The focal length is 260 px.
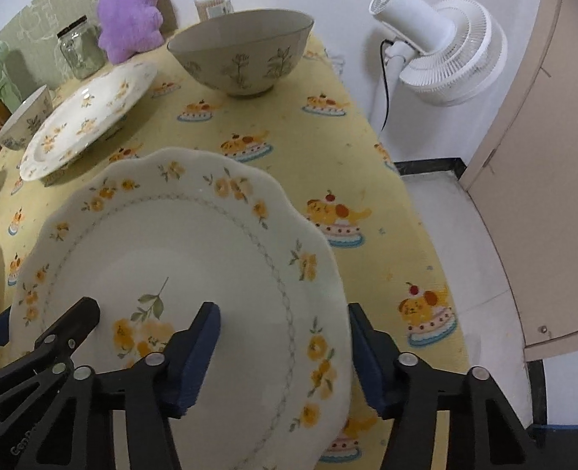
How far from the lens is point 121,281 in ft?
0.43

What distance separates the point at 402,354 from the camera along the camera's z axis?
7.6 cm

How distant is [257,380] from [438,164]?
1223mm

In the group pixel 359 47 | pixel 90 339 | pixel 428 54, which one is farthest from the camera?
pixel 359 47

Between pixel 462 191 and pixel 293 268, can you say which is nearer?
pixel 293 268

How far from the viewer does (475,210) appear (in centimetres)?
96.7

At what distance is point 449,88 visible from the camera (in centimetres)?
34.7

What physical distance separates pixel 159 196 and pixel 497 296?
3.797 feet

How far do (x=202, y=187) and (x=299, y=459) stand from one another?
141 millimetres

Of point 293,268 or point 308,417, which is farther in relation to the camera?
point 293,268

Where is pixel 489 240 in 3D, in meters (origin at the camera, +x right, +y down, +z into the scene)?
(0.886, 0.018, 0.896)

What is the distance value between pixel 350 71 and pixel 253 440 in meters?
0.74

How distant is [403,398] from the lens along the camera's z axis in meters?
0.06

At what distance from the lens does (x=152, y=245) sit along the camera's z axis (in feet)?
0.46

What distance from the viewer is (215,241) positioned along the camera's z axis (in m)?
0.14

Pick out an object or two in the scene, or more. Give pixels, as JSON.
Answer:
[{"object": "beige door", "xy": [570, 130]}]

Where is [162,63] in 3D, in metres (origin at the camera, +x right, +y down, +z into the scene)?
(-0.182, -0.255, 0.289)

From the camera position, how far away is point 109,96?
246 millimetres
